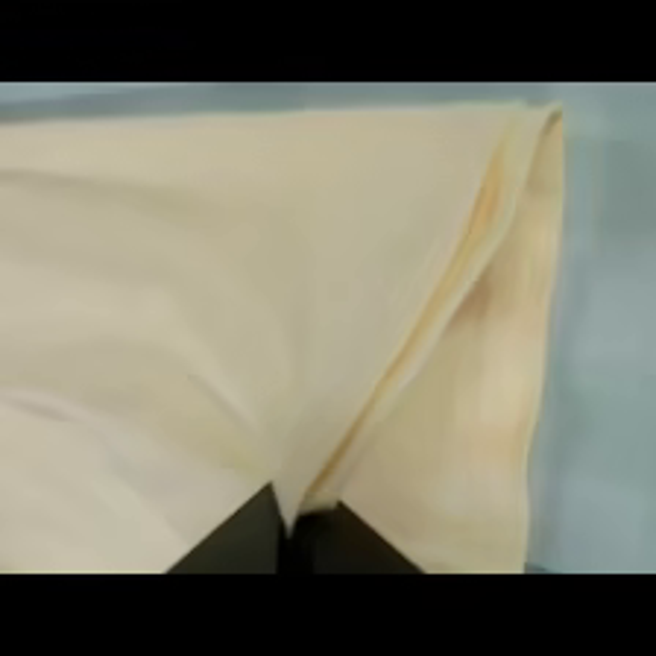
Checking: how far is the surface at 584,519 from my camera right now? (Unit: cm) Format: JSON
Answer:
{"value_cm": 23.5}
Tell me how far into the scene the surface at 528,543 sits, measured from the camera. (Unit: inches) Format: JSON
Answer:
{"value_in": 9.7}
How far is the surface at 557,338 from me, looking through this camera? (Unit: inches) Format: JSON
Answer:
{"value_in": 8.5}
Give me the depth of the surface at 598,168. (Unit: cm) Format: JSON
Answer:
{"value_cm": 19.0}
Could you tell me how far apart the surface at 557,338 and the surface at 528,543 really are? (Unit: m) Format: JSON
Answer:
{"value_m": 0.081}
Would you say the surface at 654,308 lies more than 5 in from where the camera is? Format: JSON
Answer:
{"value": true}
